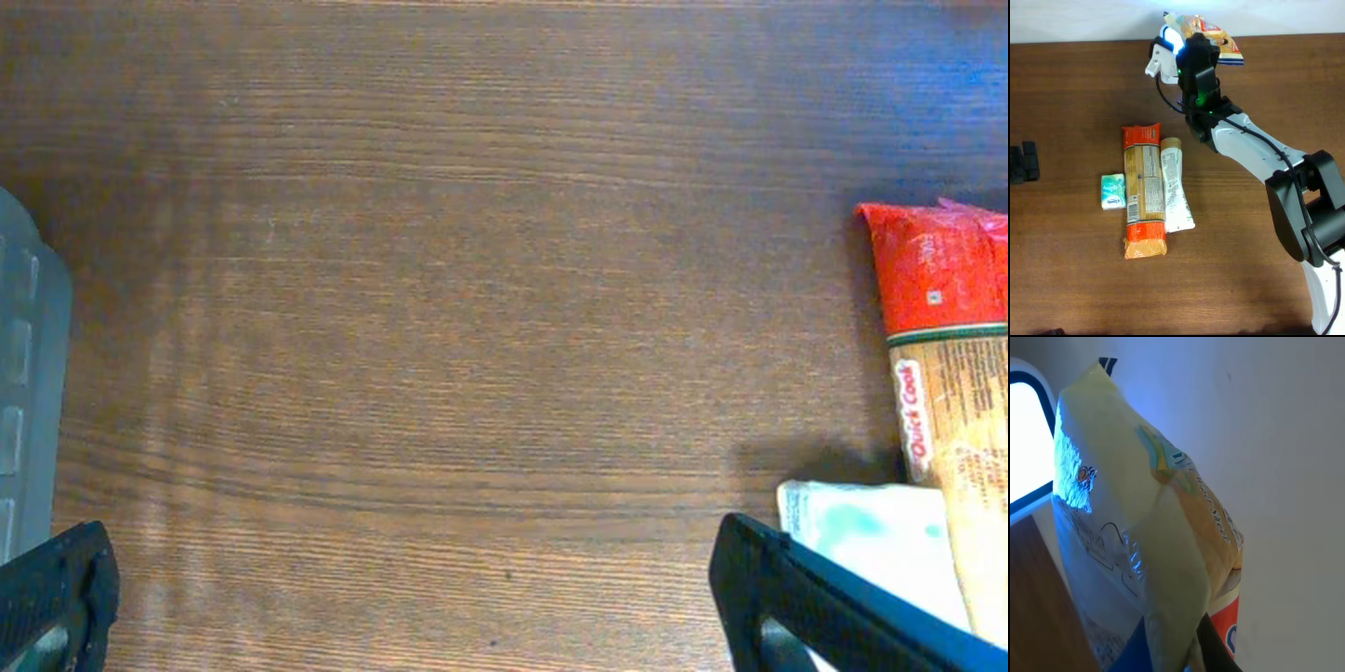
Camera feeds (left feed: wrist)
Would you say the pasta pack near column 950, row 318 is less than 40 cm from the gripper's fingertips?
Yes
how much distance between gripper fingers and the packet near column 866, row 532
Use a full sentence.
The packet near column 866, row 532 is located 232 mm from the end effector's fingertips.
